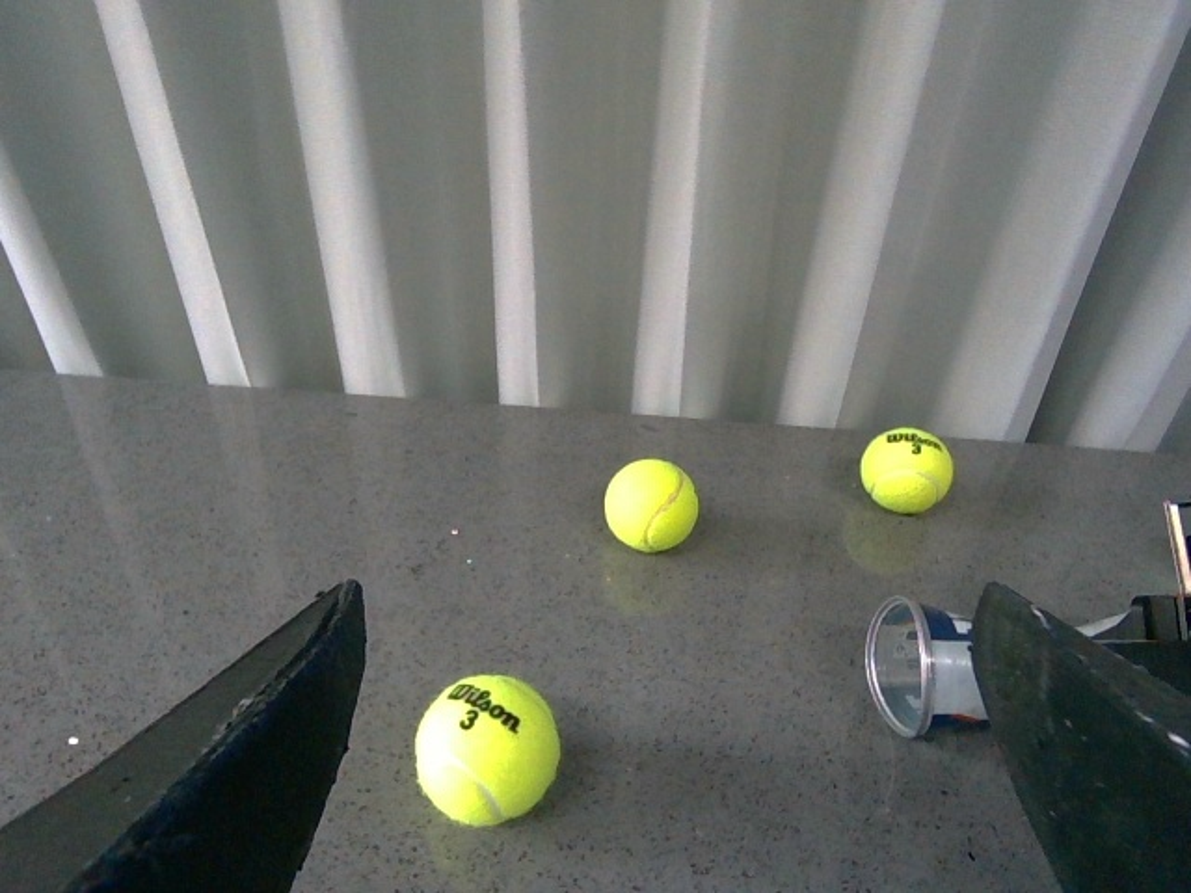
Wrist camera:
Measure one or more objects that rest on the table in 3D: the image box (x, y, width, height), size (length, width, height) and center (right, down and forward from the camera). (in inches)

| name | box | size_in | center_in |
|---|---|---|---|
| yellow tennis ball | [415, 675, 145, 151] | [2.3, 2.2, 2.4] | [-1.9, 5.9, 13.6] |

